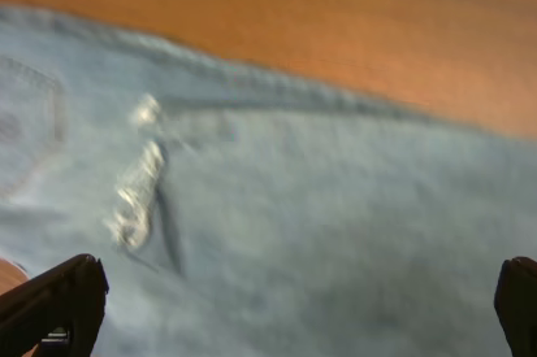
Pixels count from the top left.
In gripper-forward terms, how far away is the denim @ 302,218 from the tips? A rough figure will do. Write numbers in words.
Eighteen centimetres
